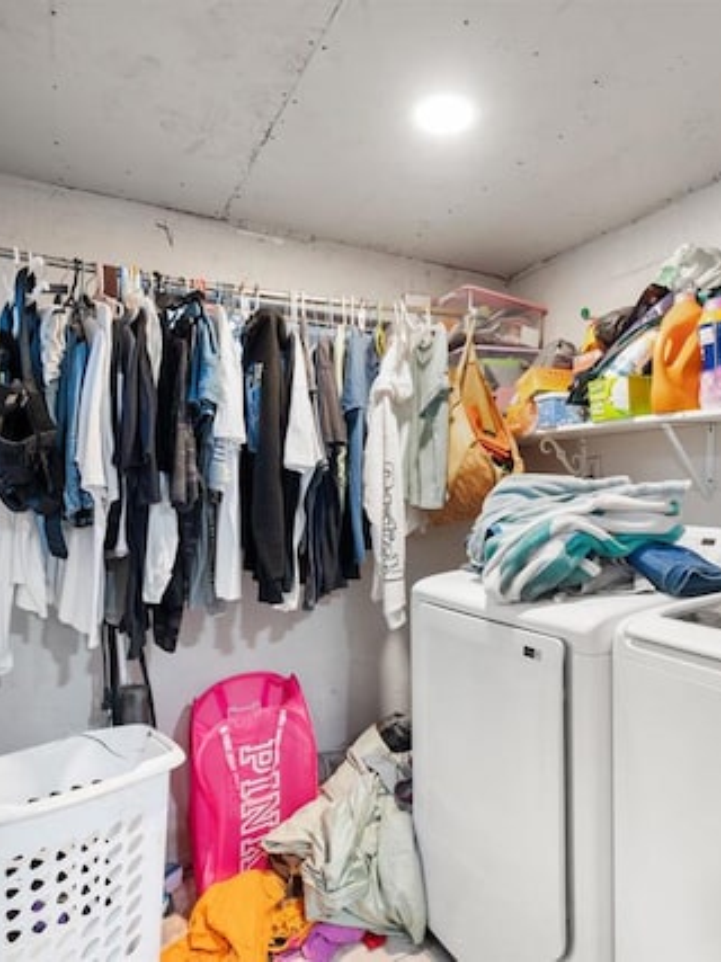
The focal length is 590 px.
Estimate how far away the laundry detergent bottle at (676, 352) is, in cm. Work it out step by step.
Edge pixels: (679, 293), (673, 413)
Physical size ≈ 35.6 cm
Size in pixels = √((679 - 673)² + (413 - 293)²) = 120 px
Depth = focal length × physical size / size in pixels = 590 × 35.6 / 120 = 175.0 cm
